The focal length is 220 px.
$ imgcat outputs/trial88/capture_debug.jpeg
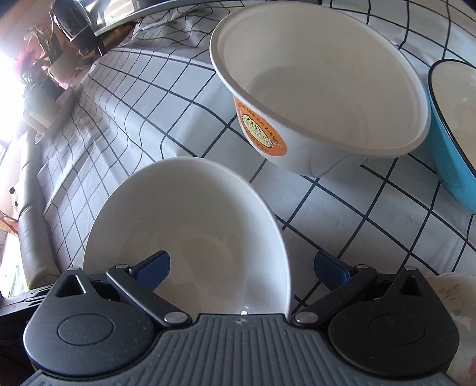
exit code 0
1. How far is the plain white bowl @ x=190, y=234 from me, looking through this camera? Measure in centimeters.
16 cm.
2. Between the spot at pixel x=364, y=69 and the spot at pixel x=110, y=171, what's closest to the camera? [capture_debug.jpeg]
The spot at pixel x=364, y=69.
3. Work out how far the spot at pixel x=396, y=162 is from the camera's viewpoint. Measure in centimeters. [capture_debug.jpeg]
15 cm.
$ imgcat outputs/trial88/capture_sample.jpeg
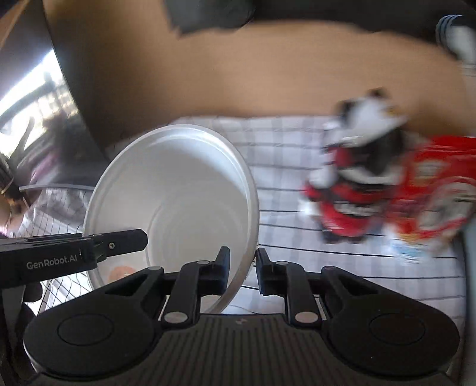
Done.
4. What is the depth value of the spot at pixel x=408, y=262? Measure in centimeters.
29 cm.
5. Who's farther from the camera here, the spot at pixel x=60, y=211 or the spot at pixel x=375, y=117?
The spot at pixel x=60, y=211.
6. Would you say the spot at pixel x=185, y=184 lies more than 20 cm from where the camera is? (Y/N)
N.
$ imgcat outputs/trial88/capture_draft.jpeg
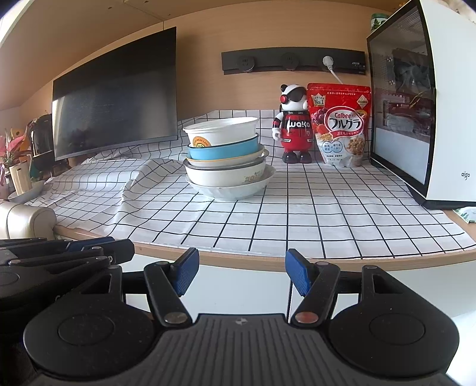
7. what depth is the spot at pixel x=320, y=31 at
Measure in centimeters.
56 cm.
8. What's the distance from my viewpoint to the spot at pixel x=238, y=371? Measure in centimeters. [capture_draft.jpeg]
4 cm.
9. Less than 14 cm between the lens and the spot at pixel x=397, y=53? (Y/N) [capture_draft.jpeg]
N.
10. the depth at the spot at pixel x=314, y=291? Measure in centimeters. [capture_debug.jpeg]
15 cm.
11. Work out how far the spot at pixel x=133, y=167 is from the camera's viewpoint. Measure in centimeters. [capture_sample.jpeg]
15 cm.
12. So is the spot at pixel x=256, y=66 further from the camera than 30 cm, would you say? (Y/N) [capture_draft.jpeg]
Y.
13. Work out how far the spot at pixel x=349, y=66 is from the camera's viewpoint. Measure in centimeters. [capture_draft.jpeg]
58 cm.
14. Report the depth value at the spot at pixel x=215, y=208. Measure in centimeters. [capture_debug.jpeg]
14 cm.
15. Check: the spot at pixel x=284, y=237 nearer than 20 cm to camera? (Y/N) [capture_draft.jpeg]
N.
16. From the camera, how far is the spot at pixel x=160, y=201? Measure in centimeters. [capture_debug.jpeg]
16 cm.
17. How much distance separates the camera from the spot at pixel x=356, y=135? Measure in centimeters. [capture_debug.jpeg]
17 cm.
